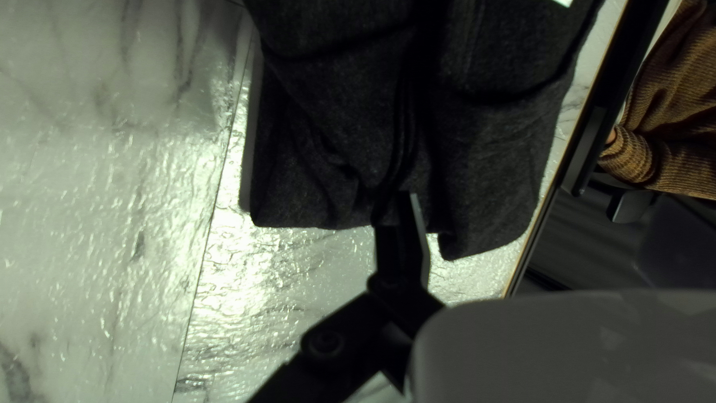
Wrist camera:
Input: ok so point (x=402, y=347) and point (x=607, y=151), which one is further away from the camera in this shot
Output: point (x=607, y=151)
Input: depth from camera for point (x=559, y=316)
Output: 7.7 cm
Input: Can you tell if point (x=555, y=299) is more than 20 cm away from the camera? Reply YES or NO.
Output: NO
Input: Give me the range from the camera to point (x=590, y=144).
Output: 40.0 cm
